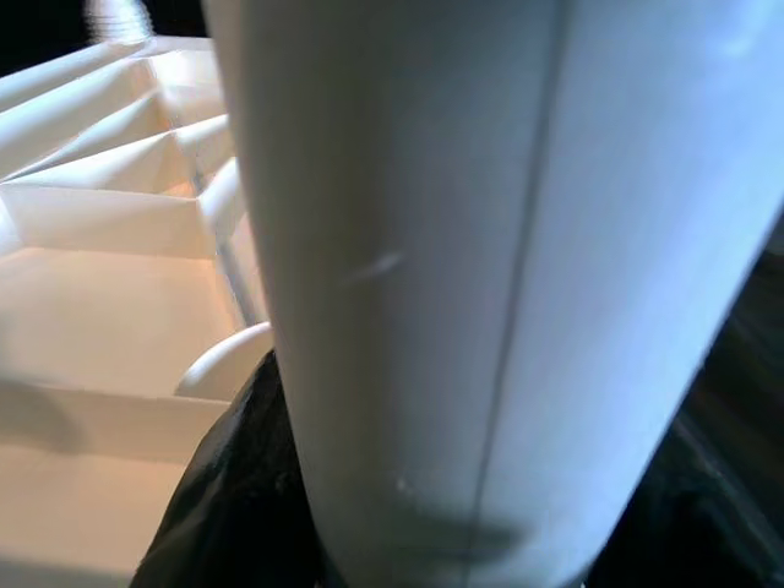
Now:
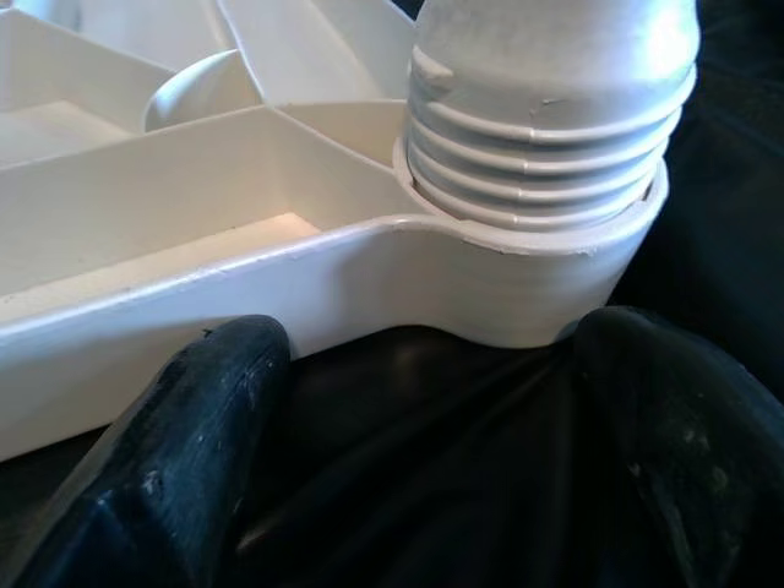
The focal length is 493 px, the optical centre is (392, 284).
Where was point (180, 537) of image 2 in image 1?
on the gripper
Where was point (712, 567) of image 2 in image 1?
on the gripper
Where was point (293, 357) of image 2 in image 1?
out of view
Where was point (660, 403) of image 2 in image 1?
on the gripper
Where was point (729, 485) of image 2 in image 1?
on the gripper
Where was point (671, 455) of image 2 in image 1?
on the gripper
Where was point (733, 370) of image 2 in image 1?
on the gripper
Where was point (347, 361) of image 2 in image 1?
out of view
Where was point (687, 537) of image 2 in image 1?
on the gripper
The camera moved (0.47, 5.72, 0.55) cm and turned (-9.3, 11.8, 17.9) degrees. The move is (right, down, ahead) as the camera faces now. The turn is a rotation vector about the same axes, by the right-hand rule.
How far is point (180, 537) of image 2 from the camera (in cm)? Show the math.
In image 1: it moves with the camera, so can't triangulate
Depth by eye ≈ 6.1 cm
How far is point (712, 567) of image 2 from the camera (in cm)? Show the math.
In image 1: it moves with the camera, so can't triangulate
Depth by eye ≈ 6.3 cm
